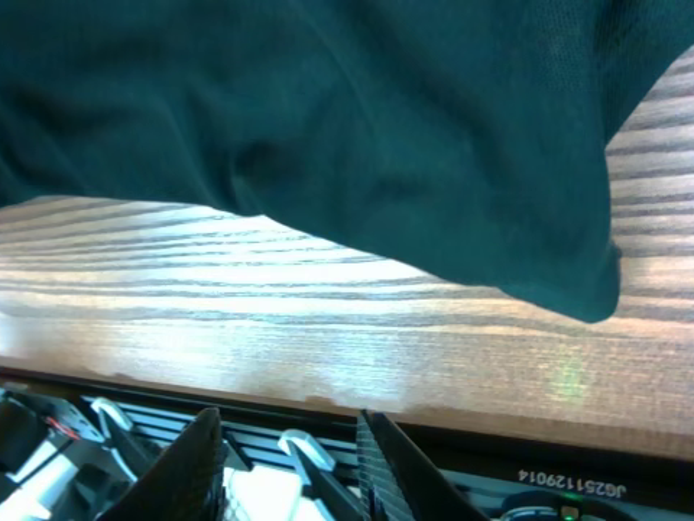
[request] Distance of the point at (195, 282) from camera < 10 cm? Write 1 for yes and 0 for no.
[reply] 0
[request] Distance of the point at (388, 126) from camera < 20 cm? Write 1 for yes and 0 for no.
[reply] 1
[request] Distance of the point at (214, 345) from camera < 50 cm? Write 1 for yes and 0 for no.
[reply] 1
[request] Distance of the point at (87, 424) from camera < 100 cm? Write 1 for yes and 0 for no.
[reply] 1
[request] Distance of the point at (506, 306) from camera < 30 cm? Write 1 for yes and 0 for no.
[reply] 1
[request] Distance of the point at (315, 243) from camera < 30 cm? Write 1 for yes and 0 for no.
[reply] 1
